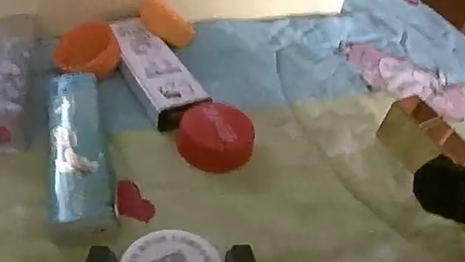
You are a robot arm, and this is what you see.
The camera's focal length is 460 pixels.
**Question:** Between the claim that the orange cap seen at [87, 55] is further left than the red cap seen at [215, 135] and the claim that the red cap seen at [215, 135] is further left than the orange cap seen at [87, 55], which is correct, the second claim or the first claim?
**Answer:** the first claim

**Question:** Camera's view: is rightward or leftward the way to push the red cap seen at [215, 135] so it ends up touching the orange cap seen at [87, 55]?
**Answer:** leftward

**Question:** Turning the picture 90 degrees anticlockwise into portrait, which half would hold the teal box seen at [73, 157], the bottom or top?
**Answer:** bottom

